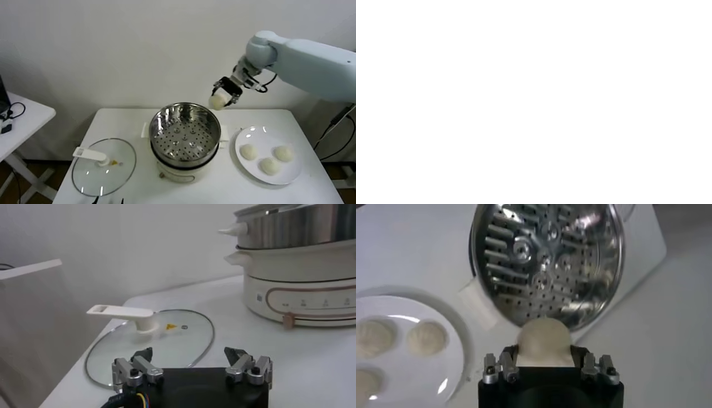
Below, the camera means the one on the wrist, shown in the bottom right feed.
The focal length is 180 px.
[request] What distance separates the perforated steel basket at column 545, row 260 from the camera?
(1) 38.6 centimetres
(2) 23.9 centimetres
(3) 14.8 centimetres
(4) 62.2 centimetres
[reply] (1) 38.6 centimetres
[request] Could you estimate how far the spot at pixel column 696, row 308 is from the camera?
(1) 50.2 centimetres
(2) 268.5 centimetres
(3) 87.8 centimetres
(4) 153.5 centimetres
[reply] (1) 50.2 centimetres
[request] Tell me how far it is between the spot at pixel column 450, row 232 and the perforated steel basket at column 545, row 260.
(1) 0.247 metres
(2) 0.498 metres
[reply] (1) 0.247 metres
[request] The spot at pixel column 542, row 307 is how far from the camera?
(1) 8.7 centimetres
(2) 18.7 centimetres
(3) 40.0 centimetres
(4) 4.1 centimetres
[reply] (3) 40.0 centimetres
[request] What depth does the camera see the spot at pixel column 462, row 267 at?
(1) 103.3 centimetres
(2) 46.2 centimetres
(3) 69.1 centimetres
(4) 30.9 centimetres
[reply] (2) 46.2 centimetres
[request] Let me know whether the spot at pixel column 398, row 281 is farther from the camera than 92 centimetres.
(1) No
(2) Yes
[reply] (1) No
